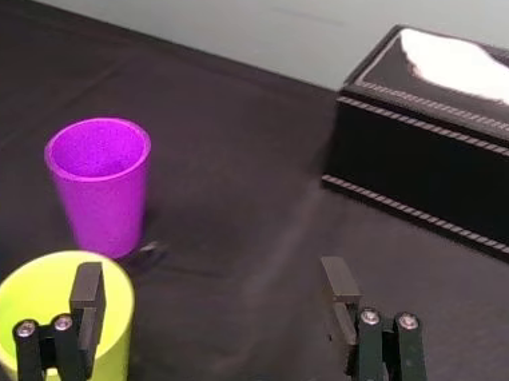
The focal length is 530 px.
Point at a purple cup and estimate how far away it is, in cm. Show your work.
Position in the image: (96, 158)
Opposite edges: (55, 182), (145, 190)
Size in pixels = √((145 - 55)² + (190 - 182)²) = 90 px
Physical size ≈ 5.7 cm
Depth = focal length × physical size / size in pixels = 530 × 5.7 / 90 = 33.6 cm
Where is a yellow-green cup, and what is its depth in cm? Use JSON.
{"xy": [36, 289], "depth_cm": 25.4}
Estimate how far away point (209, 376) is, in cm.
29.3
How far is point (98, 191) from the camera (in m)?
0.316
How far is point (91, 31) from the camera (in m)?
0.662
